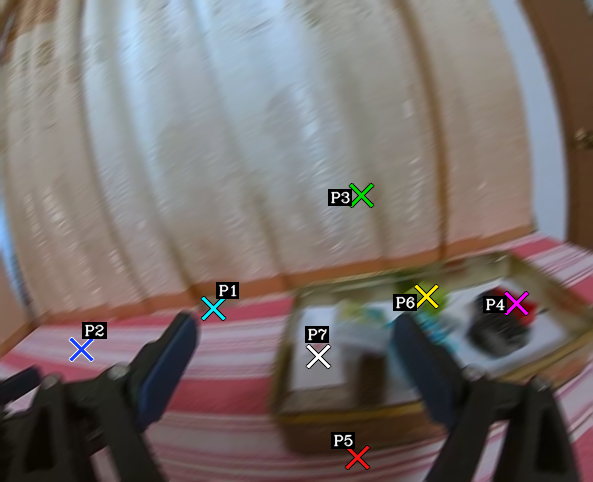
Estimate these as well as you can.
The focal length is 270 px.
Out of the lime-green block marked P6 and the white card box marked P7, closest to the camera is the white card box.
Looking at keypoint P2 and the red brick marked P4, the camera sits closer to the red brick marked P4.
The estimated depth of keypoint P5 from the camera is fourteen centimetres.
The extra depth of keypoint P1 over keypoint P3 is eight centimetres.
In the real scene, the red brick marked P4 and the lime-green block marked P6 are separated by eleven centimetres, point to point.
